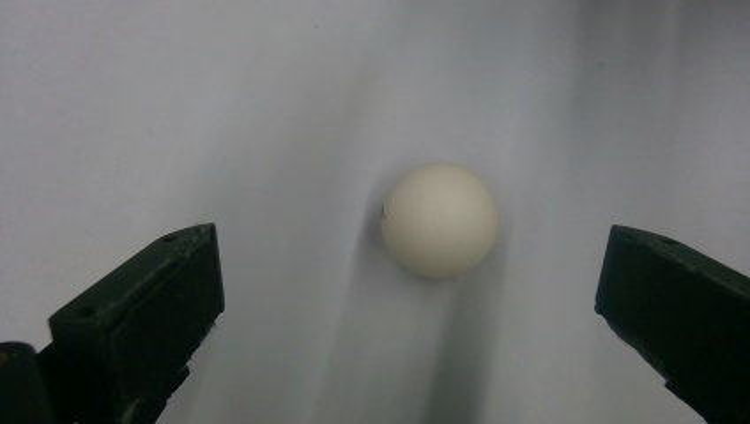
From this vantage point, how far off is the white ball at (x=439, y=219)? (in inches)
4.8 inches
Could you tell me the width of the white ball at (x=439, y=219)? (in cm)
3.9 centimetres
